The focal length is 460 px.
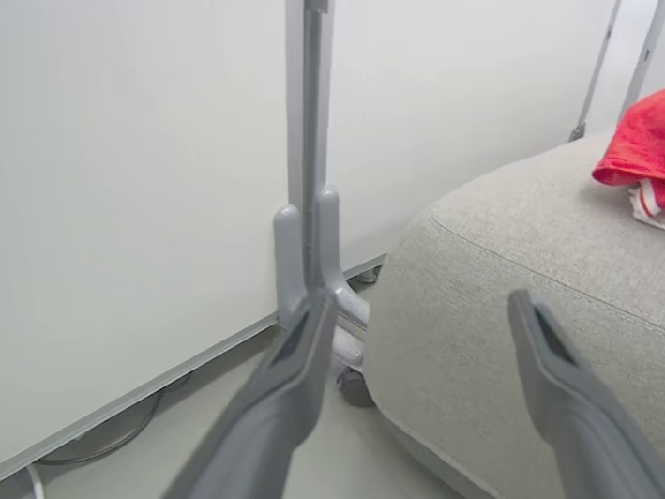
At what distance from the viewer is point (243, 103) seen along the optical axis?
0.527 metres

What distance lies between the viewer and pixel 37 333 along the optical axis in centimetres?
46.9

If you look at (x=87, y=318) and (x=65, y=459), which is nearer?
(x=87, y=318)

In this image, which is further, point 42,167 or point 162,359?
point 162,359

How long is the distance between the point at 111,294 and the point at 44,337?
6.5cm

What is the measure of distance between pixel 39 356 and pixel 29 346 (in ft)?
0.049

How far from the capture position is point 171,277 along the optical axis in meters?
0.544

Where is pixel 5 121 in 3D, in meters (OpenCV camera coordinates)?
(-0.237, -0.094, 0.393)

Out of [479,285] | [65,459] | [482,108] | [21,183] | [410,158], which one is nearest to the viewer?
[479,285]

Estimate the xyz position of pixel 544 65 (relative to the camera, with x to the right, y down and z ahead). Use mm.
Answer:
(484, -431, 1005)

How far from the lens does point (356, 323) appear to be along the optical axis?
69.4 cm

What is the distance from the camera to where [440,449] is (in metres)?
0.428

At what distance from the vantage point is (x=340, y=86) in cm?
62.0

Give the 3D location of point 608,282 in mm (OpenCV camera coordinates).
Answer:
(198, 23, 300)

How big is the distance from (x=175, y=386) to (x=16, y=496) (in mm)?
195

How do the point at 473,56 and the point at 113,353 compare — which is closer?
the point at 113,353

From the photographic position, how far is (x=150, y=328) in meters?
0.550

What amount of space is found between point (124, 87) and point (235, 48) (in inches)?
4.56

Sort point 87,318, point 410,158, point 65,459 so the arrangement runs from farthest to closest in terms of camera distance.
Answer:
point 410,158
point 65,459
point 87,318

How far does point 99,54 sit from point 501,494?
504 mm

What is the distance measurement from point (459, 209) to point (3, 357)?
42.0cm

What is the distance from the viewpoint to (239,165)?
21.76 inches

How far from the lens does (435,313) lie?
386 mm
